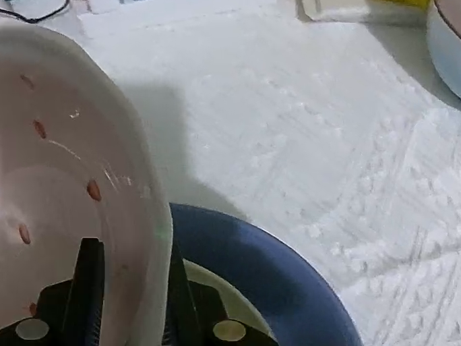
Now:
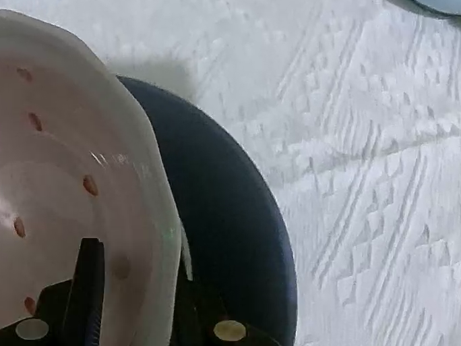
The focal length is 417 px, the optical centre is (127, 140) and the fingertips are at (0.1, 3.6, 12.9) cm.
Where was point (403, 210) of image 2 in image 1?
[440, 310]
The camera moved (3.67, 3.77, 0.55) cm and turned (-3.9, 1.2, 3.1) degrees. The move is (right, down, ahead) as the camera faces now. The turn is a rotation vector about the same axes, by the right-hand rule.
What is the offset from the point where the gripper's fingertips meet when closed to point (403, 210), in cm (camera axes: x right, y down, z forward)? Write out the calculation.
In image 1: (440, 310)
Lens distortion: too large to triangulate
Estimated depth ≈ 16.9 cm
Right of the camera ≈ 13.5 cm
Down from the camera ≈ 3.4 cm
Offset = (right, down, depth) - fingertips = (13.5, 3.4, 16.9) - (0.1, 3.6, 12.9) = (13.4, -0.2, 4.0) cm
Would closing now pinch that exact spot? no
